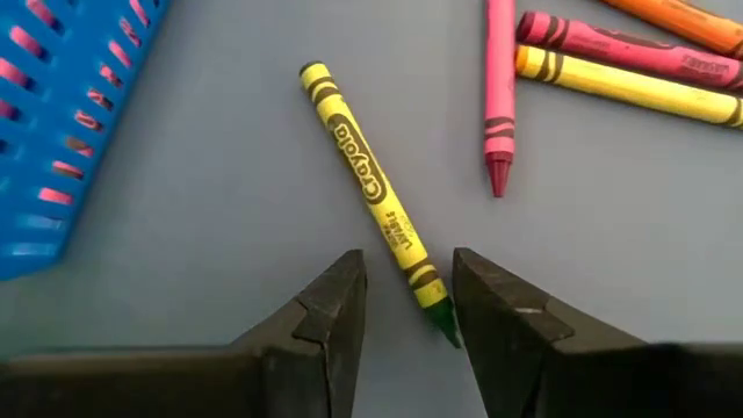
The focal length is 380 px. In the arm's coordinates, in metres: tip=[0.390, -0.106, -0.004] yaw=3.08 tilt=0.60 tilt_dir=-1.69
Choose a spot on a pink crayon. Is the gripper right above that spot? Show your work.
Pink crayon: pixel (499, 94)
Where the gripper would land: (405, 271)
Error right in the image ≈ 0.028 m
Error up in the image ≈ 0.052 m
Image right, in the arm's axes = (cos(yaw), sin(yaw)) = (cos(3.08), sin(3.08)) = (-0.998, 0.062)
Image up, in the arm's axes = (-sin(yaw), cos(yaw)) = (-0.062, -0.998)
Move = error right · image right + error up · image up = 0.028 · (-0.998, 0.062) + 0.052 · (-0.062, -0.998) = (-0.031, -0.050) m
Goal = tip + move = (0.390, -0.106) + (-0.031, -0.050) = (0.359, -0.156) m
Distance to move = √((-0.031)² + (-0.050)²) = 0.059 m
Lined up (within 0.02 m)? 0.059 ≥ 0.02, so no
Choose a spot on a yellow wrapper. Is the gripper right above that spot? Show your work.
Yellow wrapper: pixel (370, 184)
Where the gripper would land: (405, 271)
Error right in the image ≈ -0.010 m
Error up in the image ≈ 0.024 m
Image right, in the arm's axes = (cos(yaw), sin(yaw)) = (cos(3.08), sin(3.08)) = (-0.998, 0.062)
Image up, in the arm's axes = (-sin(yaw), cos(yaw)) = (-0.062, -0.998)
Move = error right · image right + error up · image up = -0.010 · (-0.998, 0.062) + 0.024 · (-0.062, -0.998) = (0.008, -0.025) m
Goal = tip + move = (0.390, -0.106) + (0.008, -0.025) = (0.398, -0.131) m
Distance to move = √(0.008² + (-0.025)²) = 0.026 m
Lined up (within 0.02 m)? 0.026 ≥ 0.02, so no
